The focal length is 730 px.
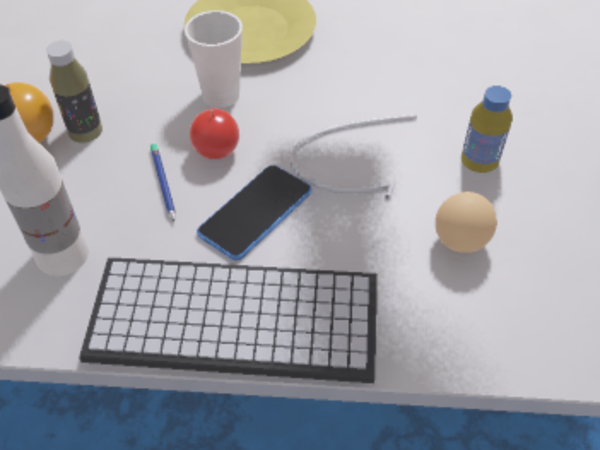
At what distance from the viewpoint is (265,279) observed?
0.78 metres

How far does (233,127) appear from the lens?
2.935 feet

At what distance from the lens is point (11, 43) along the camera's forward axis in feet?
3.54

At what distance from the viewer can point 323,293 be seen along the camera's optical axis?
771mm

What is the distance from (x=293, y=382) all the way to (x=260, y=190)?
0.26 m

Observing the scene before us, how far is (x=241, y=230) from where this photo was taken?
33.05 inches

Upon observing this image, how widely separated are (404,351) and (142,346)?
0.883ft

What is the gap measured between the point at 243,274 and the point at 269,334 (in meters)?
0.08

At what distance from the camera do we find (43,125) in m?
0.91

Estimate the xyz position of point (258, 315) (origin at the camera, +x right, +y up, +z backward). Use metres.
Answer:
(-0.043, -0.095, -0.757)

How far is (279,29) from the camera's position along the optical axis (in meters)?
1.09

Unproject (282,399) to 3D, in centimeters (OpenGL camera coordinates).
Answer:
(-4.1, -41.9, -171.8)

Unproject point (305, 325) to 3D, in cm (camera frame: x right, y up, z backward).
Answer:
(0.5, -10.4, -74.5)

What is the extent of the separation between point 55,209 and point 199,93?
1.089 feet

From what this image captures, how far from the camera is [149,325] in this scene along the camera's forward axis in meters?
0.74

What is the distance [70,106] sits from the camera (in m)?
0.90
